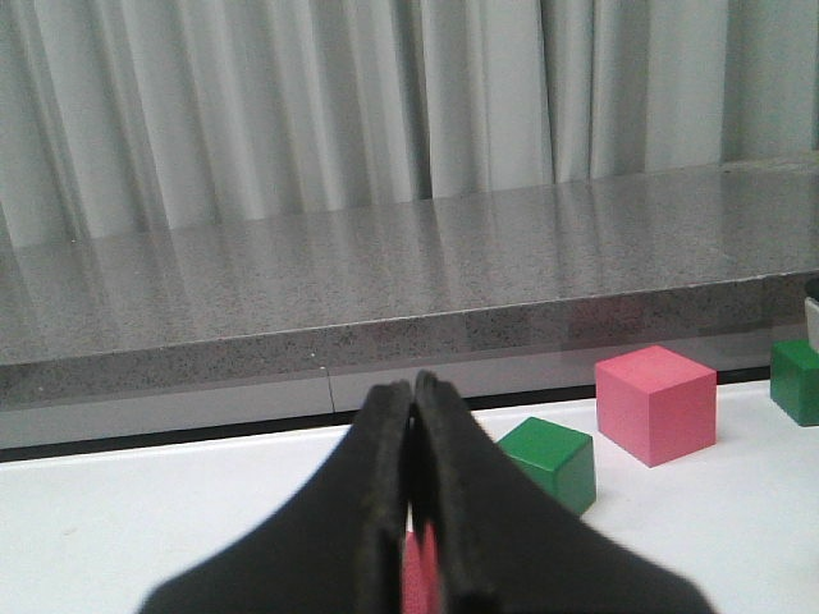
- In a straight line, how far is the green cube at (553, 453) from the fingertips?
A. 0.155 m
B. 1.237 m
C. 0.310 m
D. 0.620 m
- C.
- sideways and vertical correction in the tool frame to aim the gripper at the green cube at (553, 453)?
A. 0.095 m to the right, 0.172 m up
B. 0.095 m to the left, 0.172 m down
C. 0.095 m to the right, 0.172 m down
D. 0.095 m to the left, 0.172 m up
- C.
